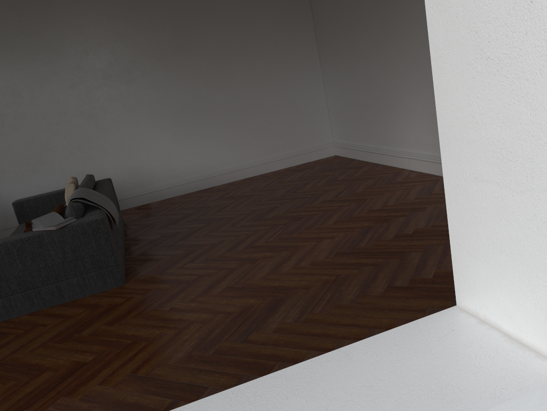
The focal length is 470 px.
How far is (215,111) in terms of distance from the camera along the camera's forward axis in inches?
300

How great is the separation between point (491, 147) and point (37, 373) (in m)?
3.06

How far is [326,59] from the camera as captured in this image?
7.71 m

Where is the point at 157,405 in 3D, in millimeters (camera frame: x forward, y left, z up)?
(2406, 588, -964)

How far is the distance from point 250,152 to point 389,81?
2.68 meters

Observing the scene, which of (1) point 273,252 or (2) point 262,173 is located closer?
(1) point 273,252

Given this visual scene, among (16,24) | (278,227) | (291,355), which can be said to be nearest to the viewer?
(291,355)

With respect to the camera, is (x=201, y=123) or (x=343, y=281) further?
(x=201, y=123)

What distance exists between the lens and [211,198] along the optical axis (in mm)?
6971

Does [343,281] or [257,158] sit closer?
[343,281]

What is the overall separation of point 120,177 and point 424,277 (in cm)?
550

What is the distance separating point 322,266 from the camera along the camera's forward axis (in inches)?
146

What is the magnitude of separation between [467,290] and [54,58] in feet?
23.6

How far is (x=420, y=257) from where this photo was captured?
3.51 meters

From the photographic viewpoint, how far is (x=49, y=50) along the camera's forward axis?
6.74 meters

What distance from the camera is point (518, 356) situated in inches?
33.8

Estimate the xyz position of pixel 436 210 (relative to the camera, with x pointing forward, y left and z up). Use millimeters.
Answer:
(4446, -1532, 54)

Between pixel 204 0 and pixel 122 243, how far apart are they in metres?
4.19

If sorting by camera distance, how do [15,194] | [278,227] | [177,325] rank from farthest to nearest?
[15,194] → [278,227] → [177,325]

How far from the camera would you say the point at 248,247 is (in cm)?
450

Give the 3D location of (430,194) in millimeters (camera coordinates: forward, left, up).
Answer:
(4959, -1647, 223)

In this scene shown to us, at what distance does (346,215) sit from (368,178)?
153cm

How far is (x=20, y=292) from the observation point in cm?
397
